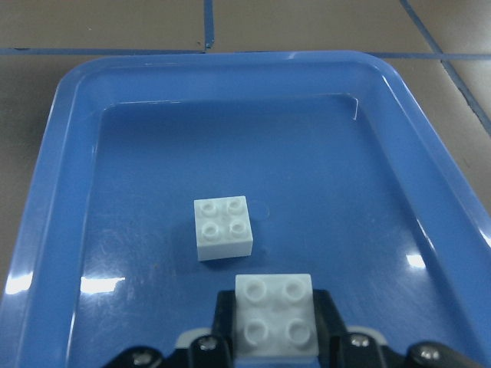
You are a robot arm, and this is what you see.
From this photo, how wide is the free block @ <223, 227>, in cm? 3.1 cm.
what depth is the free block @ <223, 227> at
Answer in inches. 8.1 in.
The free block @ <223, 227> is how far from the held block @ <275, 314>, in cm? 7.3 cm.
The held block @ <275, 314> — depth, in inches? 5.6 in.
